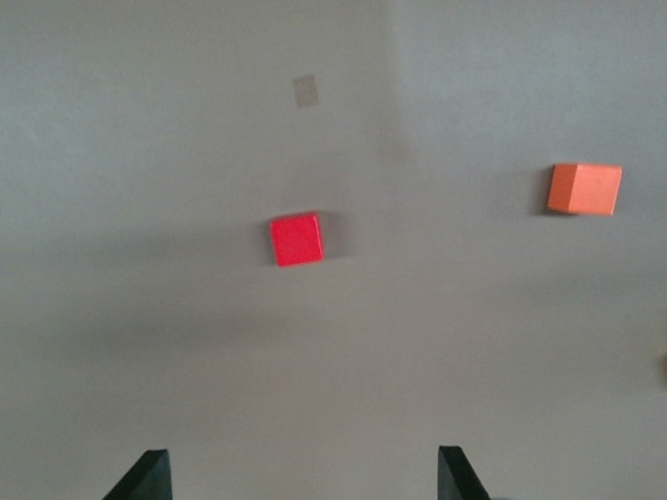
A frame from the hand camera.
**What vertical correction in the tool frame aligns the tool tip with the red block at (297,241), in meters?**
up: 0.081 m

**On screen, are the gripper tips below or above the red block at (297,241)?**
below

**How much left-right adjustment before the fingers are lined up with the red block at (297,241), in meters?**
left: 0.031 m

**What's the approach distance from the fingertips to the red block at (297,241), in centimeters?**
roughly 32.1 cm

